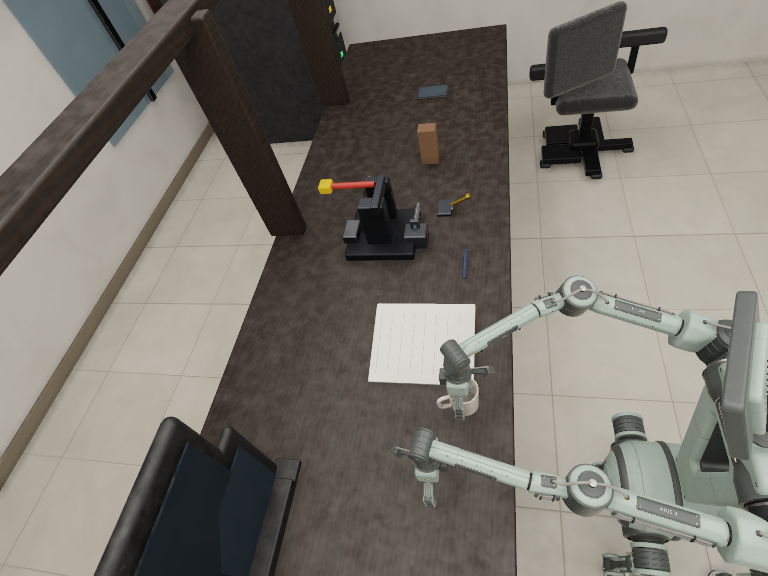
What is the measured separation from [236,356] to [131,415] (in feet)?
4.24

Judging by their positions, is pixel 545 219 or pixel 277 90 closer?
pixel 545 219

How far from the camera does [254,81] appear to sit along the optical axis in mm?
3499

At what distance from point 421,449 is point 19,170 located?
99.8 centimetres

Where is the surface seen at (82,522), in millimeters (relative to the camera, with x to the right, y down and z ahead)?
(-1448, 1126, 2244)

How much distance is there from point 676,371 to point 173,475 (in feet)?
7.00

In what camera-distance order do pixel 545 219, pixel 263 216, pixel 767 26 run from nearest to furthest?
pixel 263 216 < pixel 545 219 < pixel 767 26

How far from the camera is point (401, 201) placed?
2.04 meters

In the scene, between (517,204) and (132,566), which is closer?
(132,566)

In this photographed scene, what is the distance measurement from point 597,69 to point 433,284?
1740 mm

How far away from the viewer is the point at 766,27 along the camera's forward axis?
3213 mm

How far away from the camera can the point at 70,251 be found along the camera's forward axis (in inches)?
112.15

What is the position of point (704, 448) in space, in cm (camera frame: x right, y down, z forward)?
(78.5, 39.3, 114.4)

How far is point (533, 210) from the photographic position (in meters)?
2.92

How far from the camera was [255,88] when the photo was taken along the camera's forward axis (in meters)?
3.54

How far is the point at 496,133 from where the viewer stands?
219.8 cm

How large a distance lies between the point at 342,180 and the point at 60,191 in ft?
4.53

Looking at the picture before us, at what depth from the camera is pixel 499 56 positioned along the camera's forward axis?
8.571ft

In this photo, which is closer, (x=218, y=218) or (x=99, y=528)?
(x=99, y=528)

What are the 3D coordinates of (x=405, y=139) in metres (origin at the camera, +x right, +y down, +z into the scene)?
(0.106, -0.733, 2.307)

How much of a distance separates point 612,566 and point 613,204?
2.01m

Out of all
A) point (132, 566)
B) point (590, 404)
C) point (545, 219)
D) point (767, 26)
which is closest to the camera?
point (132, 566)

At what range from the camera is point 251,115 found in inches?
62.46
